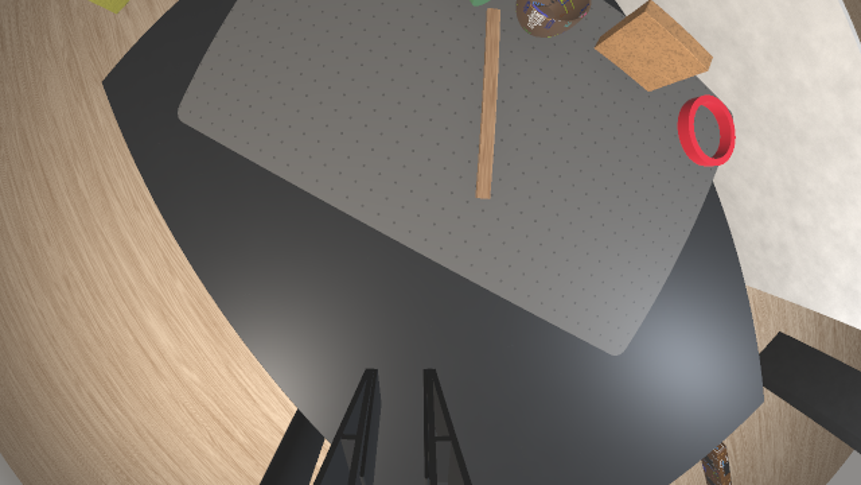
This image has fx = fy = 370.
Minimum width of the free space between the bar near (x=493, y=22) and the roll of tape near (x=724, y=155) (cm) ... 25 cm
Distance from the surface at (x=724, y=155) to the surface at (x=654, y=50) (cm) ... 19 cm
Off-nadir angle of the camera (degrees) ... 9 deg
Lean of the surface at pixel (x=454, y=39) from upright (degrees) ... 90 deg
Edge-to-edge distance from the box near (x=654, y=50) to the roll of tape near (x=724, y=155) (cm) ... 5 cm
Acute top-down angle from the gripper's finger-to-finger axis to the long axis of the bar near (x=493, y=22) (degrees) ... 86 deg
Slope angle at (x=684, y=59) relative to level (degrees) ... 90 deg
